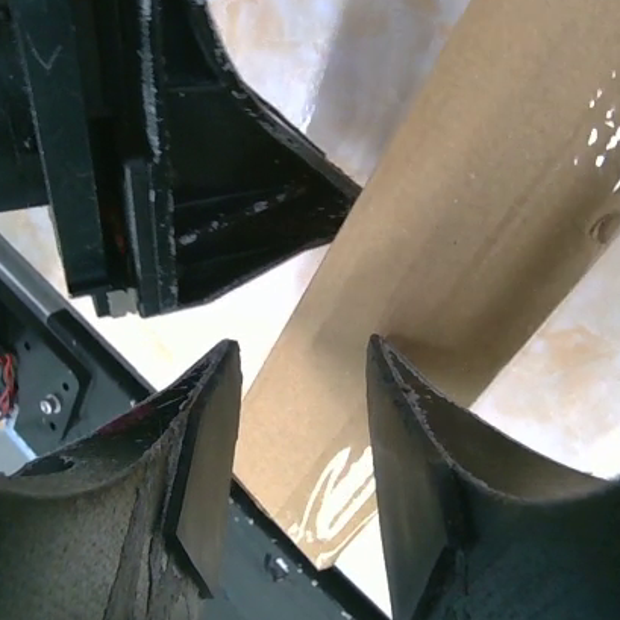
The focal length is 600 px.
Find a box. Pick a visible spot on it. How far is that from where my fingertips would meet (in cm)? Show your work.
Where the fingertips would meet: at (303, 354), depth ~ 14.9 cm
Box: at (607, 40), depth ~ 10.6 cm
Forward = object depth - fingertip depth = 10.6 - 14.9 = -4.3 cm
Right of the fingertips ~ 5.6 cm
Down from the fingertips ~ -6.2 cm
Distance = sqrt(forward**2 + right**2 + down**2) = sqrt((-4.3)**2 + 5.6**2 + (-6.2)**2) = 9.4 cm
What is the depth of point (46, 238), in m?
0.365
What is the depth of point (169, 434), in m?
0.088
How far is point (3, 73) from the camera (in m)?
0.126
